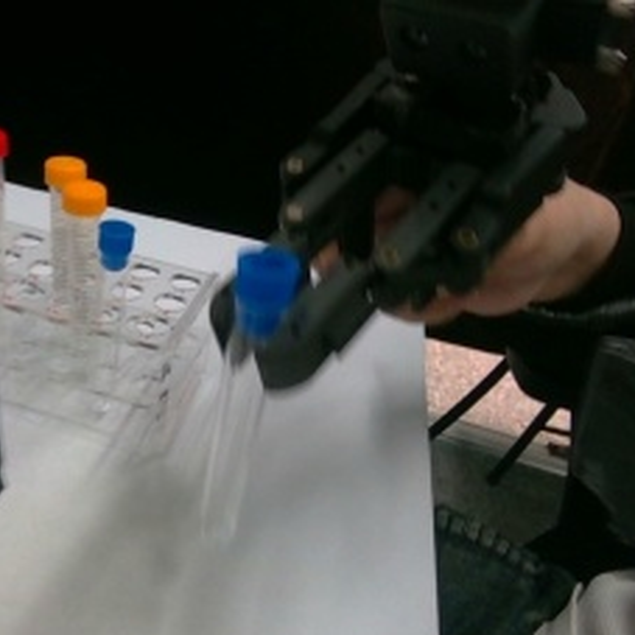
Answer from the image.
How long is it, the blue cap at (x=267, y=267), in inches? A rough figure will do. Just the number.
1
